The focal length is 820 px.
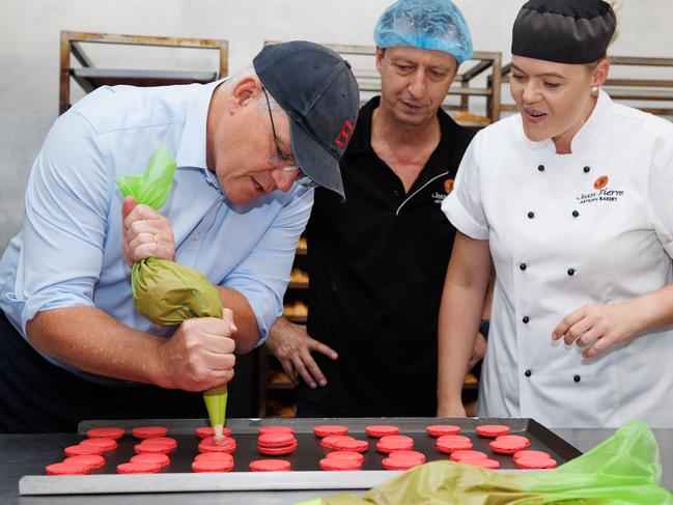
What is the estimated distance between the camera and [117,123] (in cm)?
163

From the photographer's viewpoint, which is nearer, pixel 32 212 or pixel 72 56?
pixel 32 212

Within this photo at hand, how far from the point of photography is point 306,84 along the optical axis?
1476 millimetres

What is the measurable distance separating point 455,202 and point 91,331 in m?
1.00

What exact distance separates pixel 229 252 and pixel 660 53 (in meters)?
3.38

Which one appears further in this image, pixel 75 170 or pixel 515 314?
pixel 515 314

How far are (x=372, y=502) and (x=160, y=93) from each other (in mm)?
1044

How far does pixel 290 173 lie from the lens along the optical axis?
1539mm

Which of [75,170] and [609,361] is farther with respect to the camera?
[609,361]

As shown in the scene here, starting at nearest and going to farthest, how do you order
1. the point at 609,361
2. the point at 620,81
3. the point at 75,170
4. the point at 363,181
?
the point at 75,170 → the point at 609,361 → the point at 363,181 → the point at 620,81

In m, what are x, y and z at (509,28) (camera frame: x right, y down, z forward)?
(0.92, -1.20, 4.36)

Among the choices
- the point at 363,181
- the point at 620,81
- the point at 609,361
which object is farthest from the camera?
the point at 620,81

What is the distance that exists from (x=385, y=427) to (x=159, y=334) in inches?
20.3

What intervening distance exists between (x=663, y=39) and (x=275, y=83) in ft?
11.4

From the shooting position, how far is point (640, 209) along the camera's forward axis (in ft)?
6.04

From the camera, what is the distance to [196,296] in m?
1.39

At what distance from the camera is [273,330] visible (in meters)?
2.38

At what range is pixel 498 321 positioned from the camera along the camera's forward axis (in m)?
2.05

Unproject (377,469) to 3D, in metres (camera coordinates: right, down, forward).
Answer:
(0.07, 0.36, 1.37)

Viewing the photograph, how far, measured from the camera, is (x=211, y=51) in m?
4.18

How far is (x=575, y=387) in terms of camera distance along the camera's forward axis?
1921 millimetres

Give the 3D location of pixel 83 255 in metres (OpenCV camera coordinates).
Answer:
(-0.47, 0.01, 1.52)

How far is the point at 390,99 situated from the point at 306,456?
1165 millimetres
